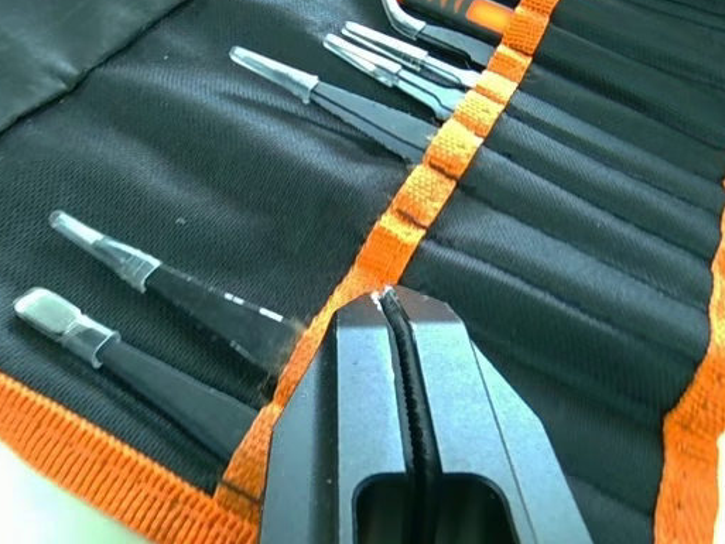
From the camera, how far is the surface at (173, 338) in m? 0.098 m
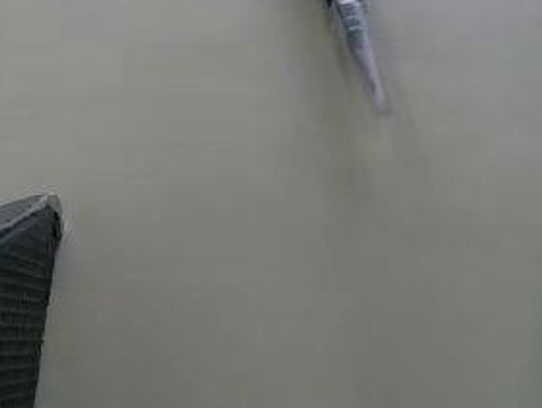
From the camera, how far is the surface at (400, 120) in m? 0.114 m
